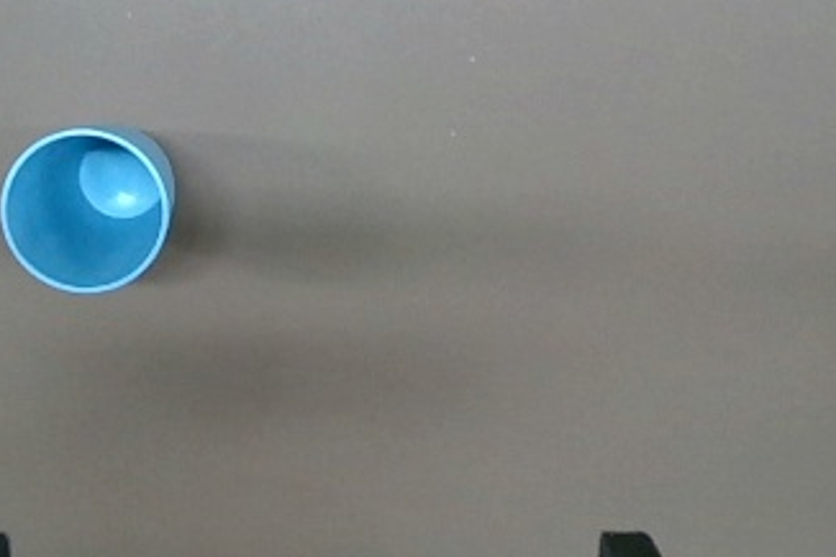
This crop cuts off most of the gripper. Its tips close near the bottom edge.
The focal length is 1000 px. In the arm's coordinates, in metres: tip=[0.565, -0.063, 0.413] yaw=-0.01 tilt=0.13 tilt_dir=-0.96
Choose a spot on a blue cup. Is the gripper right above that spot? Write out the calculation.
Blue cup: at (88, 198)
Spot straight below the gripper: (301, 152)
Offset right in the picture ≈ -0.120 m
Offset up in the picture ≈ -0.022 m
Picture right, in the arm's axes = (cos(yaw), sin(yaw)) = (cos(-0.01), sin(-0.01)) = (1.000, -0.010)
Picture up, in the arm's axes = (-sin(yaw), cos(yaw)) = (0.010, 1.000)
Move = offset right * picture right + offset up * picture up = -0.120 * (1.000, -0.010) + (-0.022) * (0.010, 1.000) = (-0.120, -0.021) m
New position = tip + move = (0.565, -0.063) + (-0.120, -0.021) = (0.445, -0.084) m
Distance to move = sqrt((-0.120)^2 + (-0.021)^2) = 0.122 m
Lined up (within 0.02 m)? 0.122 >= 0.02, so no
